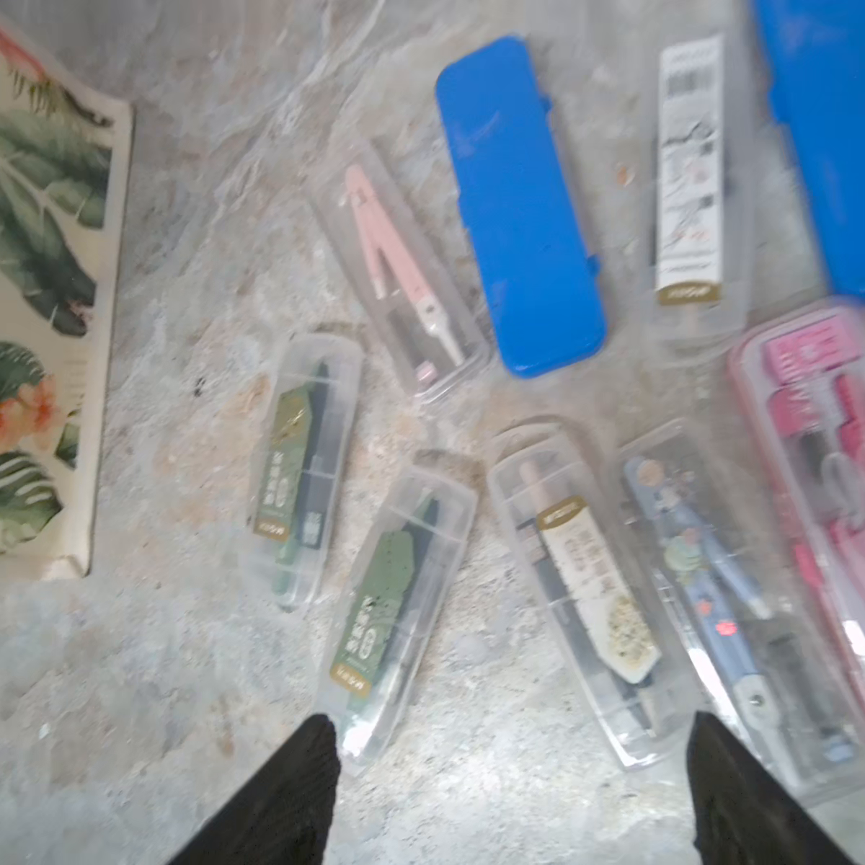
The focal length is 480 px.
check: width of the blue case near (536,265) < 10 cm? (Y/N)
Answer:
Y
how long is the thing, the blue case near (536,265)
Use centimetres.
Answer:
16.0
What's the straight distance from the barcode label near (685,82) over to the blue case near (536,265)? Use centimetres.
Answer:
10.1
